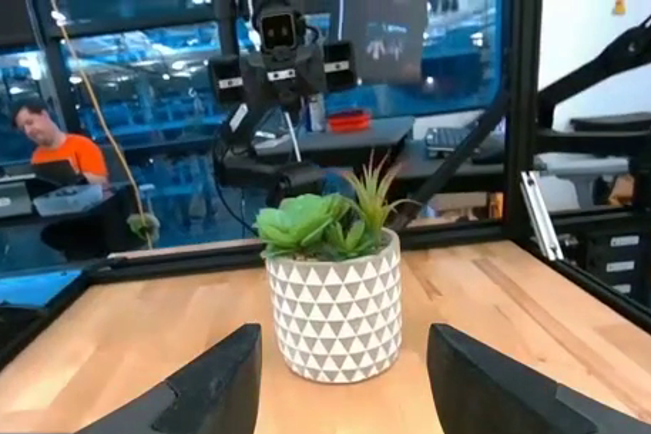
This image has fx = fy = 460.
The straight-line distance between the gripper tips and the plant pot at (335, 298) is 0.31 meters.
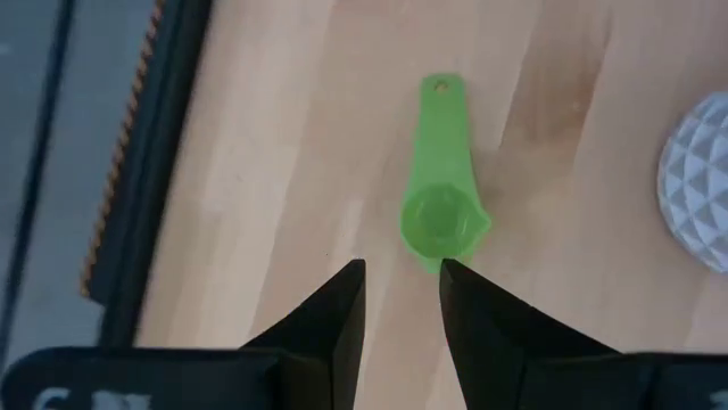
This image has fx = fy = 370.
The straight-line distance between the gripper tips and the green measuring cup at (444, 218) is 0.16 meters.
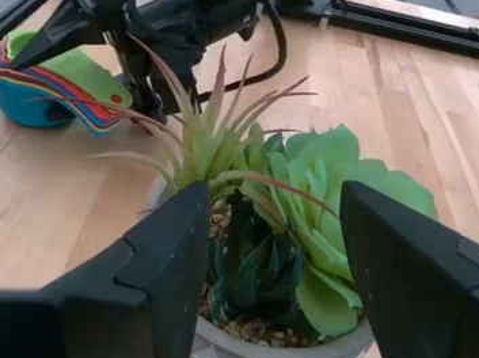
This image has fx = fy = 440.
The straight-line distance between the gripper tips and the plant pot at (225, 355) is 0.09 meters.
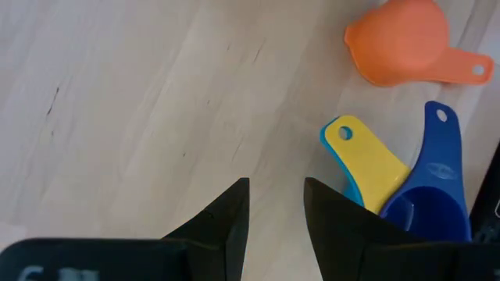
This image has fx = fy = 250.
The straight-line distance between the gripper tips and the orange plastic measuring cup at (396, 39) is 0.16 meters.
